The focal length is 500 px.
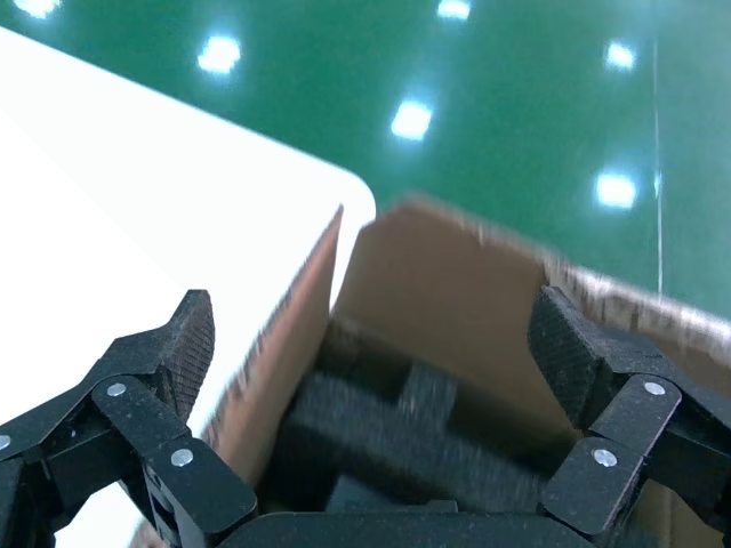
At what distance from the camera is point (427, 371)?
374 mm

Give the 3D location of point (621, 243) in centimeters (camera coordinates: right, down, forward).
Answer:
(27.1, -3.2, 53.9)

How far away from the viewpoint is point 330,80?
577 millimetres

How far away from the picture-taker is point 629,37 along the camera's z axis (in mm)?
685

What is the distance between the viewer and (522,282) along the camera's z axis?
0.899ft

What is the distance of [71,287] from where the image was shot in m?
0.414

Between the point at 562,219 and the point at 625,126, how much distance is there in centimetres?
17.4

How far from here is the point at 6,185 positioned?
44.4 centimetres

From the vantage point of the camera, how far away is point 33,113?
0.487 metres

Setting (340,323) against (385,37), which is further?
(385,37)

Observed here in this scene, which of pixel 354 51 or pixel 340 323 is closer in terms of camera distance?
pixel 340 323

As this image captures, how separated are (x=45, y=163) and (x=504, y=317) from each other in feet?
1.455

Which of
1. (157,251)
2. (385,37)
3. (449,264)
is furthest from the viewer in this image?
(385,37)

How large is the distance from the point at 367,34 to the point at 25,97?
0.389 metres

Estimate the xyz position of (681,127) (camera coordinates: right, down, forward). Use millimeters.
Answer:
(386, -180, 625)

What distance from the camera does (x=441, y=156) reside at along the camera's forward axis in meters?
0.551

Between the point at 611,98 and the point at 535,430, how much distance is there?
0.450 metres

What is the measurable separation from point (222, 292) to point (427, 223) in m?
0.236

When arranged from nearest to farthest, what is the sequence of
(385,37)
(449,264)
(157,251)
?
(449,264) < (157,251) < (385,37)

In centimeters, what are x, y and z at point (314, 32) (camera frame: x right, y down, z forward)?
(-6.3, -29.5, 60.6)

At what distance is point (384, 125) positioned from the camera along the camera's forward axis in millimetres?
560

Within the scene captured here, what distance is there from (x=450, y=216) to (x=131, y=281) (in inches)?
11.90

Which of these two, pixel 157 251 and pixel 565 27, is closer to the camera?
pixel 157 251
